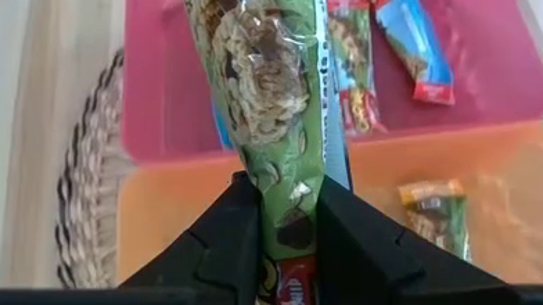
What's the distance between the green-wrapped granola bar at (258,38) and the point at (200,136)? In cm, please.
25.2 centimetres.
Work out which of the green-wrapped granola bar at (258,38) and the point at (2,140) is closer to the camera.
The green-wrapped granola bar at (258,38).
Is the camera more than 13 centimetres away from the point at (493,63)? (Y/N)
Y.
